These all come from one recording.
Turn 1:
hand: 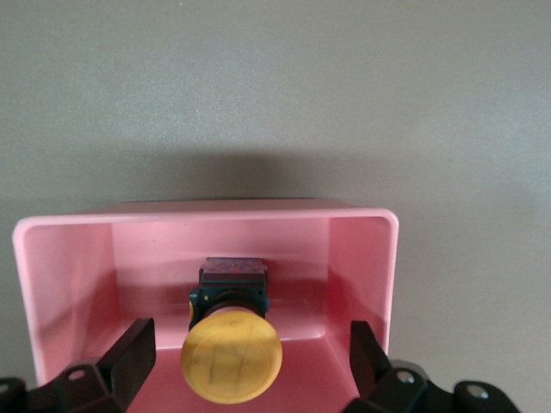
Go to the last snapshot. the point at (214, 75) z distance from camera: 18.3 centimetres.
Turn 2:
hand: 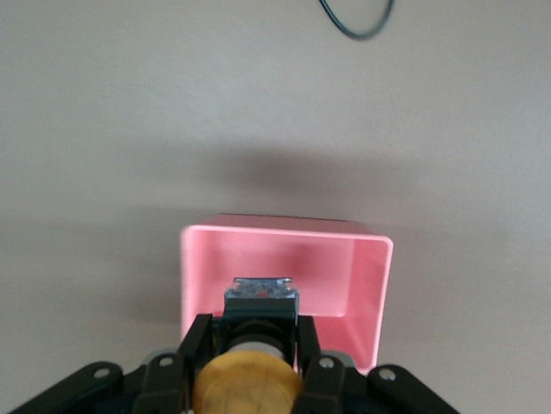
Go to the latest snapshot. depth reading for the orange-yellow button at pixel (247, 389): 11.7 centimetres.
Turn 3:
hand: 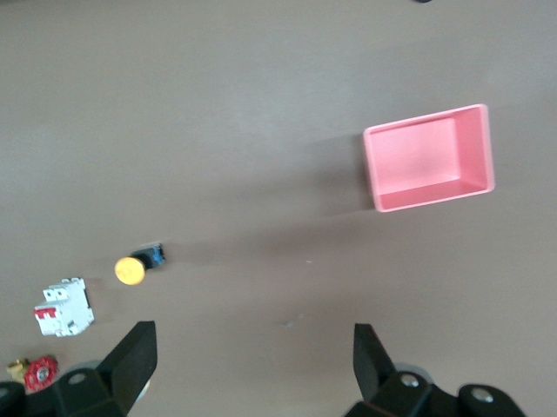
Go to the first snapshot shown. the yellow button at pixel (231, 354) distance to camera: 12.3 centimetres.
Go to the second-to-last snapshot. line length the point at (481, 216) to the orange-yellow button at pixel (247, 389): 28.5 centimetres.
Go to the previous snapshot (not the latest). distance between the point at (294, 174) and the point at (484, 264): 20.2 centimetres.
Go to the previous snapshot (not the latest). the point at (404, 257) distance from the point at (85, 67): 32.1 centimetres.
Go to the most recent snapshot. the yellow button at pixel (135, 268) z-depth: 45.2 centimetres.
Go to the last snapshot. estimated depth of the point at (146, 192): 51.2 centimetres.
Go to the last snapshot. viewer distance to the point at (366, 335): 13.3 centimetres.
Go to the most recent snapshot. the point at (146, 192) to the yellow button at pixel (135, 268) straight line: 12.2 centimetres.
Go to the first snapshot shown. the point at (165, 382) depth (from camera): 18.4 centimetres.
